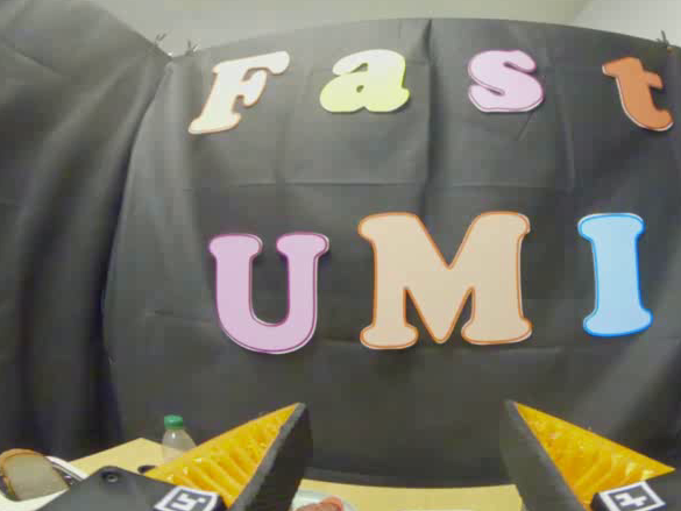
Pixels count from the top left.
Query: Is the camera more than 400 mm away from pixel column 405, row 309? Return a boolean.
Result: True
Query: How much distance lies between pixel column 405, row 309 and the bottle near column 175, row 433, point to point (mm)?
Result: Approximately 493 mm
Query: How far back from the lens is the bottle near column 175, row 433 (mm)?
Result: Approximately 511 mm
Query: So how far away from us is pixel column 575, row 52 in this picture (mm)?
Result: Approximately 685 mm
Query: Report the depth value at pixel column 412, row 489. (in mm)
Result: Approximately 619 mm
